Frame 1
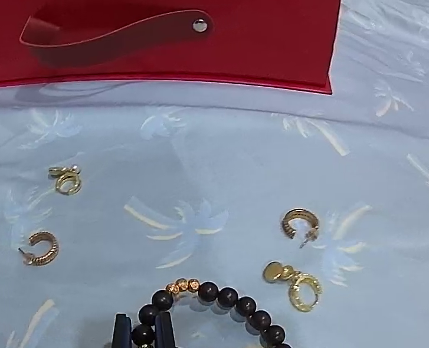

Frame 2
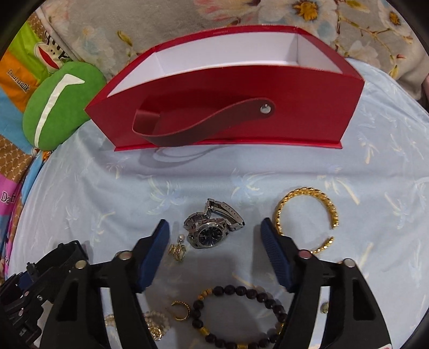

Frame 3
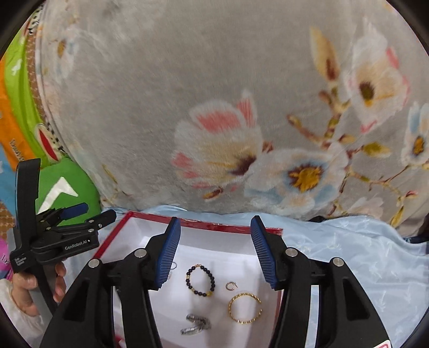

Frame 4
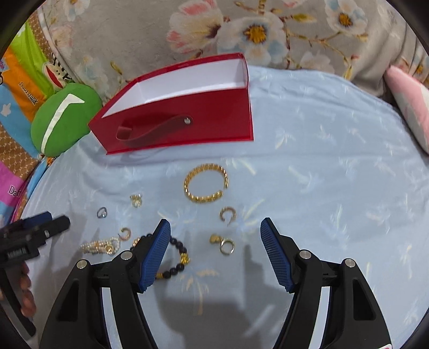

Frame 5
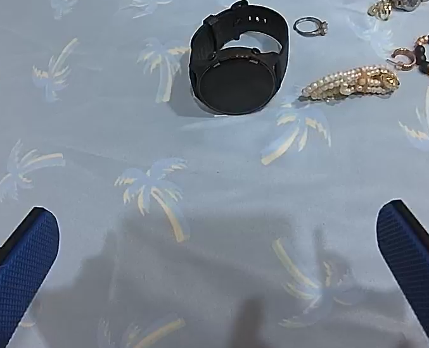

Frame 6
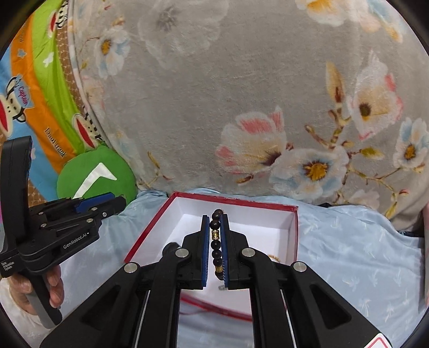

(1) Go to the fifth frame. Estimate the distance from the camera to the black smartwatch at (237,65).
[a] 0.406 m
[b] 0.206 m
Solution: b
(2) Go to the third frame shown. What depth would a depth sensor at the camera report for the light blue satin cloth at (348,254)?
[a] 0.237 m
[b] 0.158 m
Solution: a
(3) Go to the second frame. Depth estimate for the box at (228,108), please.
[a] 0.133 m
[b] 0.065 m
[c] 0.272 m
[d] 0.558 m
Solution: a
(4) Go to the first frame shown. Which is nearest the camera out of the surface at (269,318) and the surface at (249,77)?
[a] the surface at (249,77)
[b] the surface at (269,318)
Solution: b
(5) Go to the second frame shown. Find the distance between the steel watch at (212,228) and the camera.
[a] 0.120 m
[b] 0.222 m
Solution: a
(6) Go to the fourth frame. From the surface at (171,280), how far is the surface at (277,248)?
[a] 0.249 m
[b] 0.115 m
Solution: b
